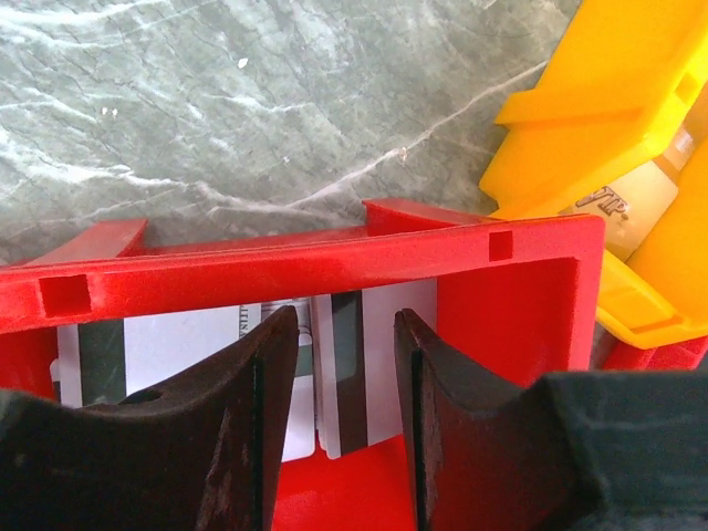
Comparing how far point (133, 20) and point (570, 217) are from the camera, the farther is point (133, 20).
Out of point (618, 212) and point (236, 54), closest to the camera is point (236, 54).
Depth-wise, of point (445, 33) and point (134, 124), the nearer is point (134, 124).
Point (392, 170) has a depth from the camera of 17 cm.
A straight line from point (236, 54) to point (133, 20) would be 3 cm long.
